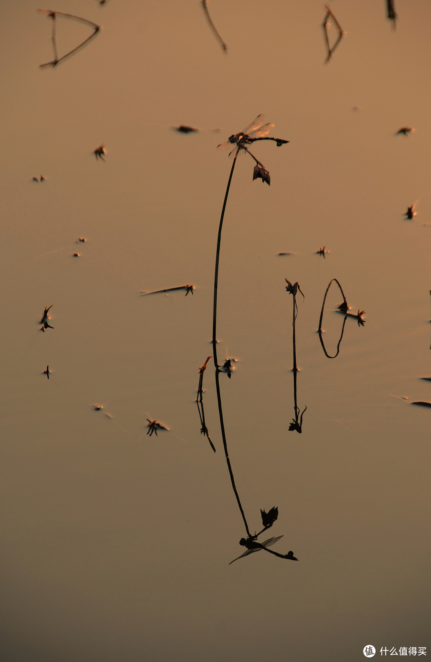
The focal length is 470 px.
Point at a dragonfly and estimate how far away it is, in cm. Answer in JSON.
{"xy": [250, 137], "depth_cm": 42.5}
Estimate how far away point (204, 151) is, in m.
0.451
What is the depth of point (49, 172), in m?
0.451
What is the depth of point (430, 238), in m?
0.454
